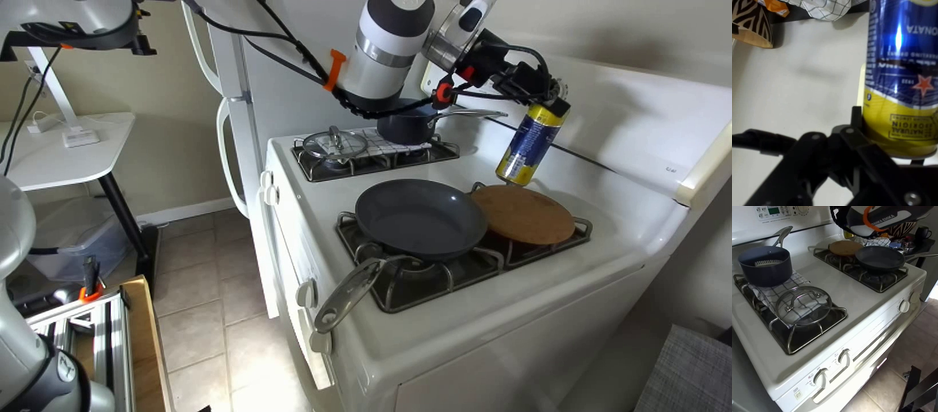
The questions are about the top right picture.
Pick the nearer of the spot at 835,86 and the can at pixel 911,65.
Answer:
can at pixel 911,65
If you measured from the camera, would the spot at 898,64 or the spot at 788,102 be closer?
Answer:
spot at 898,64
What's the z-distance of the spot at 892,112 from the camera (metres)? Just the number.
Answer:
0.128
Estimate the distance that separates the spot at 813,44 and the can at pixel 911,65. Measure in metres. Just the number.
Answer:
0.786
How much larger is the depth of the spot at 813,44 than that of the spot at 936,69 (metres)? Just the number.
Answer:
0.745
